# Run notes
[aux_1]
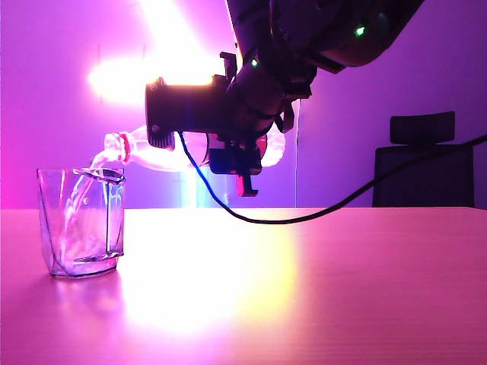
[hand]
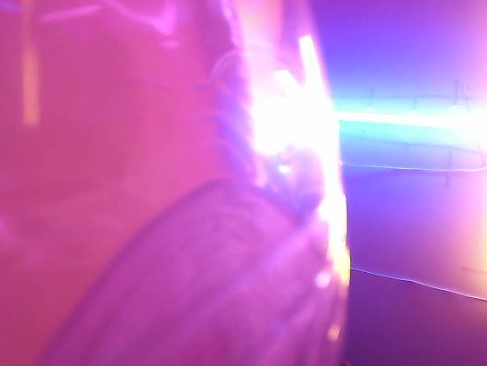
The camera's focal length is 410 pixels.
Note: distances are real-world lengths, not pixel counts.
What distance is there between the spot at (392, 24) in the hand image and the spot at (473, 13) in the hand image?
The distance is about 0.28 m.
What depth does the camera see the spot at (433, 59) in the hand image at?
It's about 1.50 m away.
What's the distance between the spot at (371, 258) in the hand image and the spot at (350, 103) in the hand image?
It's about 0.62 m.
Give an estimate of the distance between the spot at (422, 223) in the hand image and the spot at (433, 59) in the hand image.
~0.62 m
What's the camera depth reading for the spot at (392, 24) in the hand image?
1.54 m from the camera.
